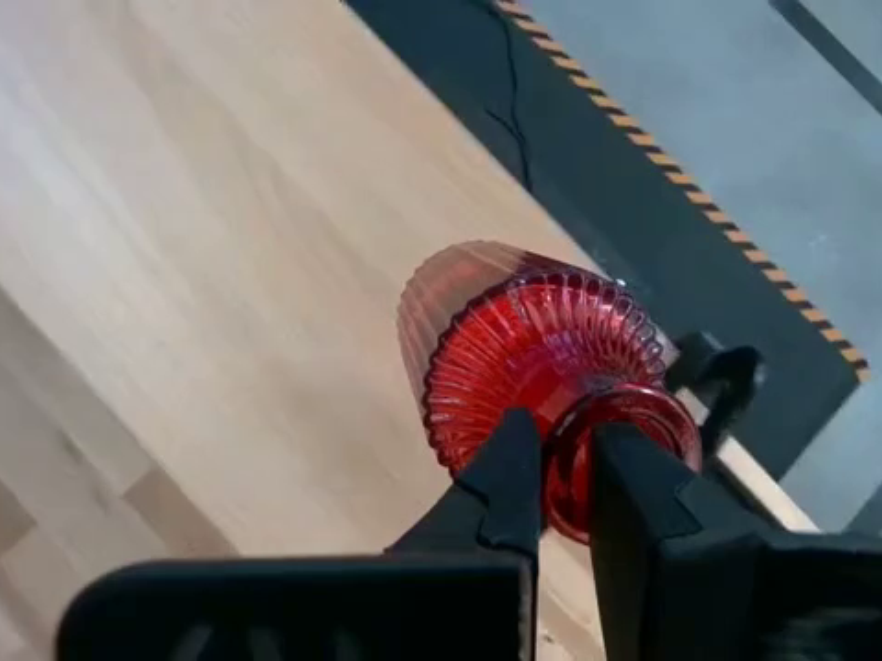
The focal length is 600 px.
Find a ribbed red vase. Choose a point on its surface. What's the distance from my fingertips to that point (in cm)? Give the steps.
Where the fingertips would meet: at (557, 432), depth ≈ 10.9 cm
Ribbed red vase: at (528, 333), depth ≈ 12.4 cm
Ahead = object depth - fingertip depth = 12.4 - 10.9 = 1.5 cm
Right of the fingertips ≈ -0.5 cm
Down from the fingertips ≈ -1.8 cm
Distance = √(ahead² + right² + down²) = √(1.5² + (-0.5)² + (-1.8)²) = 2.4 cm
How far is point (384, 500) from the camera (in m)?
0.247
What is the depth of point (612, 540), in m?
0.073
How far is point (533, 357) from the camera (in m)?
0.121
